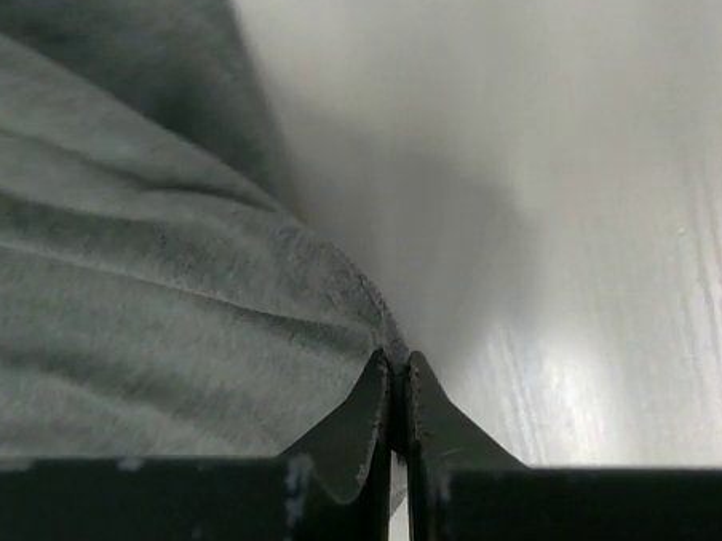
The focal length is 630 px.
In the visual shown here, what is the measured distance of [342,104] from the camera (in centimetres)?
26.3

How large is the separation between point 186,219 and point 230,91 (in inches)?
2.41

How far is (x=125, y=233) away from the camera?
0.255 meters

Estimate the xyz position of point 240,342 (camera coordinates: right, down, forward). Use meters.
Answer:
(-0.050, 0.029, 0.258)

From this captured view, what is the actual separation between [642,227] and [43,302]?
0.838ft

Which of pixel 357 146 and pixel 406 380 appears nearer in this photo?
pixel 406 380

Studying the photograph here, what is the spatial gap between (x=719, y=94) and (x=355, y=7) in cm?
14.3

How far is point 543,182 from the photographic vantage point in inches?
9.41

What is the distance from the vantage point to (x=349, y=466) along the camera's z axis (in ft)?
0.267

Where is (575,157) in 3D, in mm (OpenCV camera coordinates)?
(82, -44, 233)

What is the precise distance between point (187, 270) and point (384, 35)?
12.2 cm

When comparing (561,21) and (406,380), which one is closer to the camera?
(406,380)

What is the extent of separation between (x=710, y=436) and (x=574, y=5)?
172 millimetres

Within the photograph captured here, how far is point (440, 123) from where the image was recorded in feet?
0.820

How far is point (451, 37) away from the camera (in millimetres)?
243

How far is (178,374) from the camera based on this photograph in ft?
0.887

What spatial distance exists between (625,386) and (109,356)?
220 mm

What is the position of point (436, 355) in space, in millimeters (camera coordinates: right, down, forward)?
(32, 36, 266)

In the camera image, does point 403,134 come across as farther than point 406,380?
Yes

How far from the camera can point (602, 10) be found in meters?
0.222

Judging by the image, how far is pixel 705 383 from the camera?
0.228 metres
